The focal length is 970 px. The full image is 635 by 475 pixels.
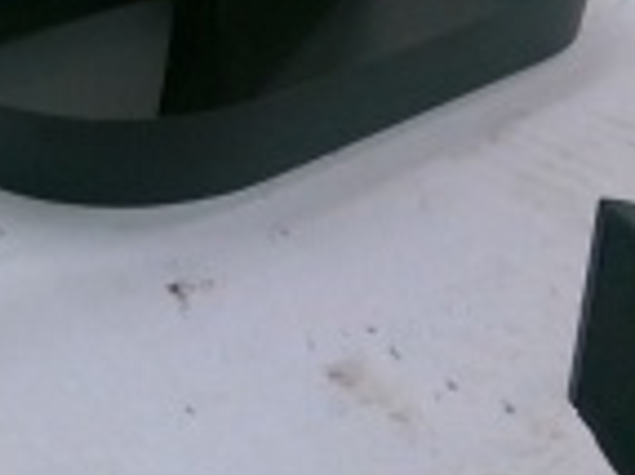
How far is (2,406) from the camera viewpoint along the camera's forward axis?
21.7 cm

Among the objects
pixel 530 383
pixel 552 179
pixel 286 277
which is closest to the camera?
pixel 530 383

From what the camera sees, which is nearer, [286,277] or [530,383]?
[530,383]

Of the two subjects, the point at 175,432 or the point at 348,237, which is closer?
the point at 175,432

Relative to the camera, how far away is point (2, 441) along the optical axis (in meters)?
0.21

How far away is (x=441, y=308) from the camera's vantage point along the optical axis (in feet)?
0.86

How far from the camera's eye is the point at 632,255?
0.345 ft

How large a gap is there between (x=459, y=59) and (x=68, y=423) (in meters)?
0.20

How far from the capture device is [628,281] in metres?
0.11

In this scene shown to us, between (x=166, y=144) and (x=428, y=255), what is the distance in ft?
0.27

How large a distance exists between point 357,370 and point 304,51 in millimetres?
176

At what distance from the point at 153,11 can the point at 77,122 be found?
5.75 inches

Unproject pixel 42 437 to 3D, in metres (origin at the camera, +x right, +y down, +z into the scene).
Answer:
(-0.062, 0.045, 0.211)

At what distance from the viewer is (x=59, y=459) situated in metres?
0.21

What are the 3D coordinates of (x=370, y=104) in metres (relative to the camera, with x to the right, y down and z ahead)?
(0.016, -0.043, 0.321)

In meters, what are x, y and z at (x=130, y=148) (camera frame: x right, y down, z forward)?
(-0.054, -0.026, 0.273)

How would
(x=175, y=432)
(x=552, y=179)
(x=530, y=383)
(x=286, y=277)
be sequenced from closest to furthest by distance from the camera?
(x=175, y=432), (x=530, y=383), (x=286, y=277), (x=552, y=179)

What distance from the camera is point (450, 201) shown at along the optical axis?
1.003 feet

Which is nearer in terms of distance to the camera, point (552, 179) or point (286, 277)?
point (286, 277)

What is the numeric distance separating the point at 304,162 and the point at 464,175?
5.1cm

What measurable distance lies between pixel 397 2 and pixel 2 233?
225mm

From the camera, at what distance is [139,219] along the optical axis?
282 mm

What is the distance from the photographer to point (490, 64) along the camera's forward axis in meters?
0.36
